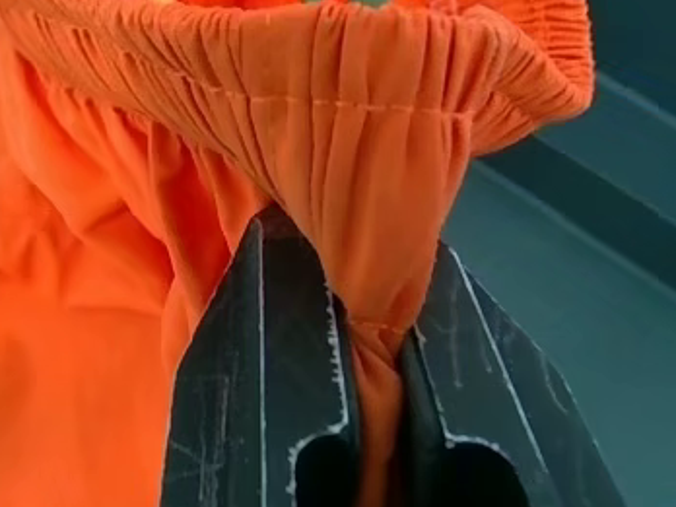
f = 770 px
Using depth, how far is the spot at (x=232, y=152) from the spot at (x=373, y=282)? Write numbers in words. Answer: Two centimetres
camera to the spot at (x=327, y=300) distance pls
Write numbers in words. Answer: Seven centimetres
Let me know whether the spot at (x=368, y=245) is farther from the camera than 3.8 centimetres. Reply YES or NO. Answer: YES
I need to know: is the spot at (x=321, y=92) over 10 centimetres from the camera? Reply YES or NO. Answer: NO
Report the point-to-point distance between the spot at (x=309, y=158) and the spot at (x=368, y=245). Write numbers in words. Answer: One centimetre
Give me the range from the camera to the spot at (x=286, y=286). Write numbers in words. Answer: Seven centimetres
Please report the distance between the lens and the spot at (x=309, y=158). Write numbers in words. Answer: Six centimetres
